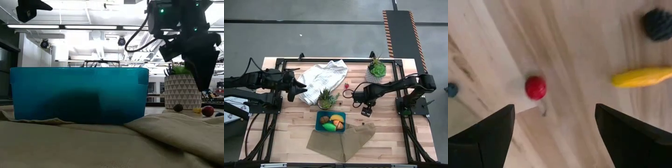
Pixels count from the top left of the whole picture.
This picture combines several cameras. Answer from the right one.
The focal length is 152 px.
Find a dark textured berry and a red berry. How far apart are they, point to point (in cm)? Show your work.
Dark textured berry: at (660, 24), depth ≈ 12.3 cm
Red berry: at (535, 87), depth ≈ 14.7 cm
Difference across the image ≈ 11.7 cm
Depth difference = 14.7 − 12.3 = 2.4 cm
Straight-line distance = √(difference across the image² + depth difference²) = √(11.7² + 2.4²) = 11.9 cm
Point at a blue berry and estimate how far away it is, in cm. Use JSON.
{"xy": [450, 89], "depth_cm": 15.5}
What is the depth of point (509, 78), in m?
0.16
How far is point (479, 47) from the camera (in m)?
0.15
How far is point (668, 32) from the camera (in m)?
0.12
